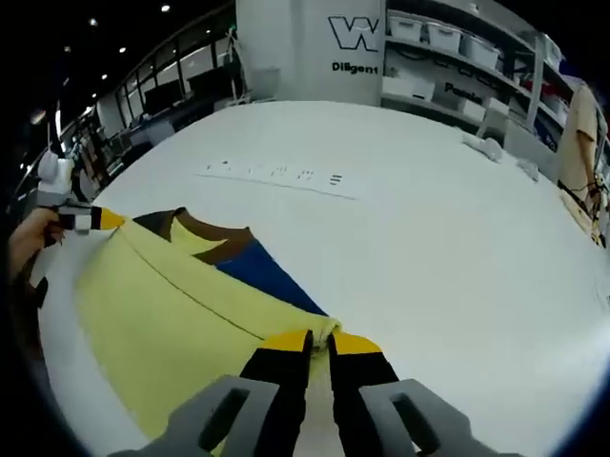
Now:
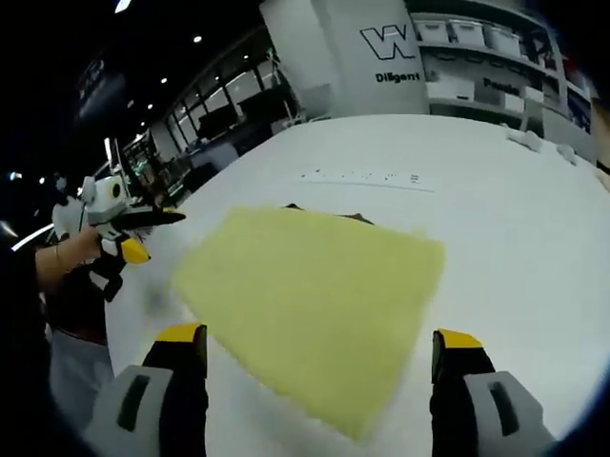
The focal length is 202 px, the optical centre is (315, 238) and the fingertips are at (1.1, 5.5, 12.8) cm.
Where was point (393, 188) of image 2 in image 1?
[304, 190]
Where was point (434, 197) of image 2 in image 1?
[355, 202]
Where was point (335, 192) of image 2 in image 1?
[231, 193]
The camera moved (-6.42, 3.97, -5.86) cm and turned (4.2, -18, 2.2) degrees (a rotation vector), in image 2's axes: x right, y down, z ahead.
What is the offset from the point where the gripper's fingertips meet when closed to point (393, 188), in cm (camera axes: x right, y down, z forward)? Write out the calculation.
Same point in image 1: (304, 190)
Lens distortion: too large to triangulate
Depth ~ 30.5 cm
Right of the camera ~ 12.6 cm
Down from the camera ~ -8.2 cm
Offset = (right, down, depth) - fingertips = (12.6, -8.2, 30.5) - (1.1, 5.5, 12.8) = (11.5, -13.7, 17.7) cm
If I closed now, would that point be between the fingertips? no
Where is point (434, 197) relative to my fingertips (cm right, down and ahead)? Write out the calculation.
Same point in image 1: (355, 202)
Lens distortion: too large to triangulate
Depth ~ 26.1 cm
Right of the camera ~ 17.7 cm
Down from the camera ~ -6.2 cm
Offset = (right, down, depth) - fingertips = (17.7, -6.2, 26.1) - (1.1, 5.5, 12.8) = (16.6, -11.7, 13.3) cm
If I closed now, would that point be between the fingertips? no
